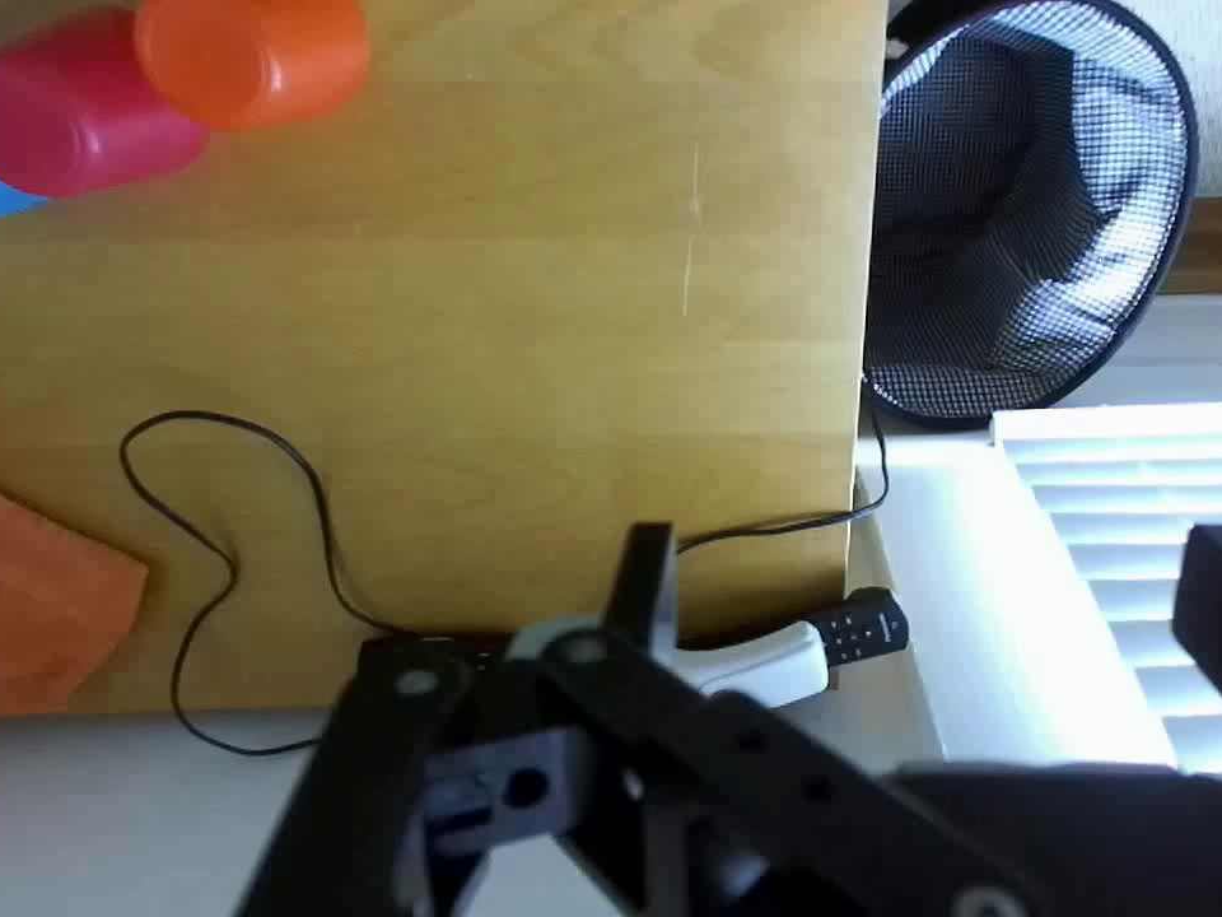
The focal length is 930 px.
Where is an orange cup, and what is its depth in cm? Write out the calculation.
Position in the image: (251, 59)
Opposite edges: (141, 66), (368, 66)
Apparent size = 368 - 141 = 227 px
Physical size ≈ 9.7 cm
Depth = focal length * physical size / apparent size = 930 * 9.7 / 227 = 39.7 cm
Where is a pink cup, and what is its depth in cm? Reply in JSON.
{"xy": [71, 108], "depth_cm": 37.6}
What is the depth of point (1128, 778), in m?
0.095
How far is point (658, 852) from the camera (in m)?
0.098
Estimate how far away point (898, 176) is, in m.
0.962
